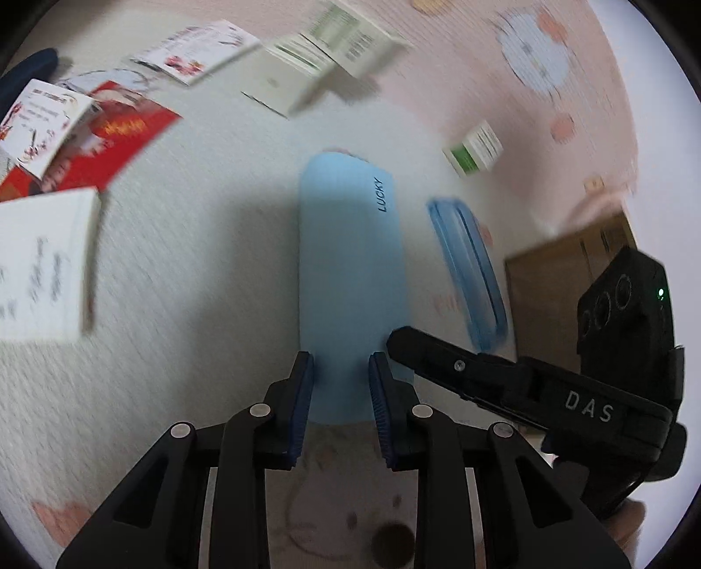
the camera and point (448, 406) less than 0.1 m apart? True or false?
False

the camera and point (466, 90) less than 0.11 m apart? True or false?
False

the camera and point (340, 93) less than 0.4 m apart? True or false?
True

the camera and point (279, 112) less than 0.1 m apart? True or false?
False

